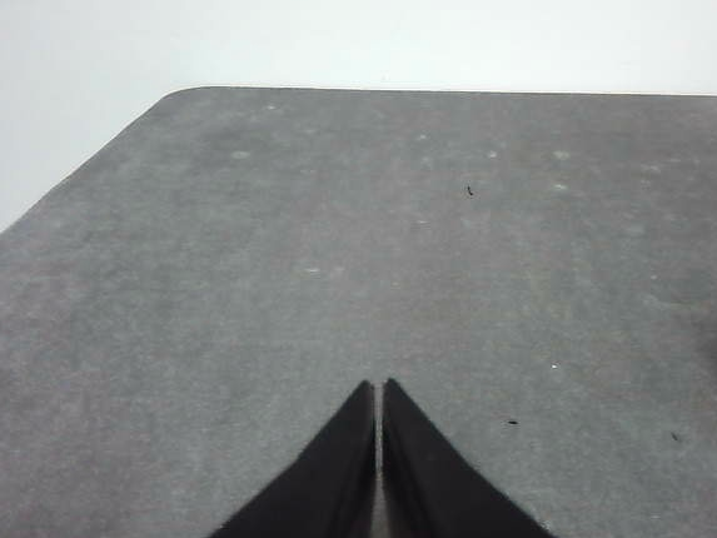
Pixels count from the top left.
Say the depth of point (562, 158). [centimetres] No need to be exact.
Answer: ~52cm
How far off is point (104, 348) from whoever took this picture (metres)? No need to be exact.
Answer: ~0.31m
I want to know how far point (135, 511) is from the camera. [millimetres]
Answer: ~232mm
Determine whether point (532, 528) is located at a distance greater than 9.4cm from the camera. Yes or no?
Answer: no
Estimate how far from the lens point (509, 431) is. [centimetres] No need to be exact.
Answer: ~26cm
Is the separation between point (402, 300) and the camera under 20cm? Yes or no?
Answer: no
